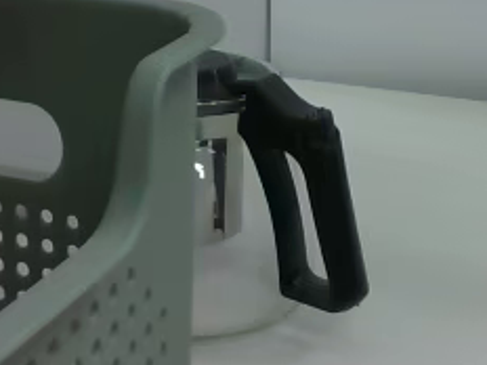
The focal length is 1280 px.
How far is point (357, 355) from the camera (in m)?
0.569
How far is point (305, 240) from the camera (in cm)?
62.3
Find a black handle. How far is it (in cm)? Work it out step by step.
Position in the image: (280, 124)
Edge pixels: (272, 74), (338, 310)
Apparent size = √((338 - 272)² + (310 - 74)²) = 245 px
Actual size ≈ 10.8 cm
Distance = focal length · actual size / apparent size = 1280 · 10.8 / 245 = 56.4 cm
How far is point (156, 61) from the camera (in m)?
0.308
